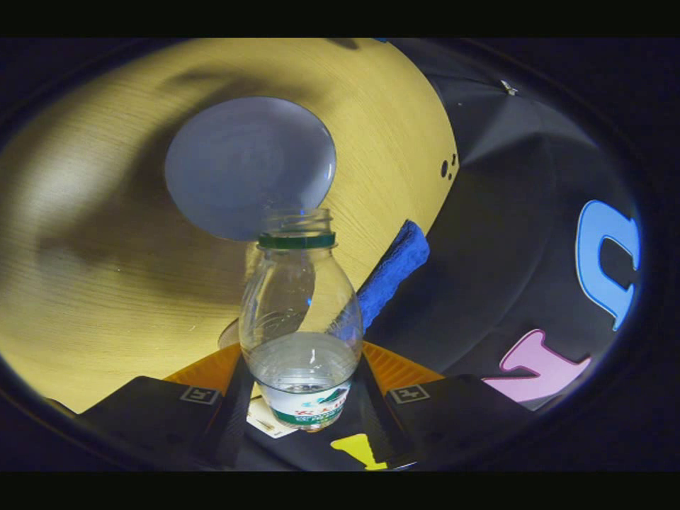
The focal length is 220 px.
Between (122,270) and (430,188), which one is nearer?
(122,270)

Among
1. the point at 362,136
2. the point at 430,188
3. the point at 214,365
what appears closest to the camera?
the point at 214,365

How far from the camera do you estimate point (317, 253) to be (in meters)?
0.10

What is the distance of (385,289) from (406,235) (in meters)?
0.12

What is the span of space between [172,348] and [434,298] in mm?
486

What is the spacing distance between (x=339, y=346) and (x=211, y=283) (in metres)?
0.12

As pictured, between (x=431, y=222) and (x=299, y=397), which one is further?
(x=431, y=222)

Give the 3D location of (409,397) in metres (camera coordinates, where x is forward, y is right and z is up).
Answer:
(0.065, 0.033, -0.065)

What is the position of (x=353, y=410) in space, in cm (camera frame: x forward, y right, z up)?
(39.1, 6.0, -43.0)

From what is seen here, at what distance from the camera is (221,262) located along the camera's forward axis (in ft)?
0.51

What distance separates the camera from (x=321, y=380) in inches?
3.53

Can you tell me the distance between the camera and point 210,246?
142mm

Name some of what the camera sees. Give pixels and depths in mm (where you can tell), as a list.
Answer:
- cup [251, 167]
- bottle [299, 333]: 89 mm

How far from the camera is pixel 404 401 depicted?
0.06 metres

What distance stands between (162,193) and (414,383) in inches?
7.57

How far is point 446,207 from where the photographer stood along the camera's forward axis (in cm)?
50.8

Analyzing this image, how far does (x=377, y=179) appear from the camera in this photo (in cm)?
26.8

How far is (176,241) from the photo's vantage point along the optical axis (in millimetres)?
120
